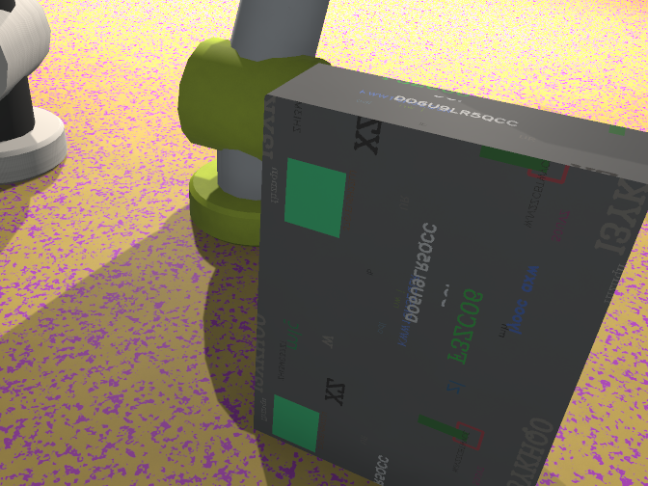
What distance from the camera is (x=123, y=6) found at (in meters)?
1.247

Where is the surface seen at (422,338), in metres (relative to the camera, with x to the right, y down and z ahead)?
(0.047, 0.046, 0.314)

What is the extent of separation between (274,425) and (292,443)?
1.5cm

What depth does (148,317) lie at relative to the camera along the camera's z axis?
0.484 meters

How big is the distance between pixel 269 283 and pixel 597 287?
157 mm

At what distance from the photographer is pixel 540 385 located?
29.8 cm

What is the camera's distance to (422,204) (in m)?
0.280

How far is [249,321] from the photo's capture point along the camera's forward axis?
0.490m

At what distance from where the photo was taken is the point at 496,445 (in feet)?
1.071

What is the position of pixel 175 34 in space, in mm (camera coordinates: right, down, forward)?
(-256, -361, 1113)

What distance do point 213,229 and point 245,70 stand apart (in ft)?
0.462

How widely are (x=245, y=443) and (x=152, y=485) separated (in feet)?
0.196

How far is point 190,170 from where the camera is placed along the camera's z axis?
691 mm

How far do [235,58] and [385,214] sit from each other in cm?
29.6

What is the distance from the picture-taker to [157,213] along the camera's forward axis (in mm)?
611

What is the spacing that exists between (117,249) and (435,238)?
1.161ft

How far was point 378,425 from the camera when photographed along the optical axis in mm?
355

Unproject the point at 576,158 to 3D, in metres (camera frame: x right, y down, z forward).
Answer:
(0.097, -0.032, 0.253)
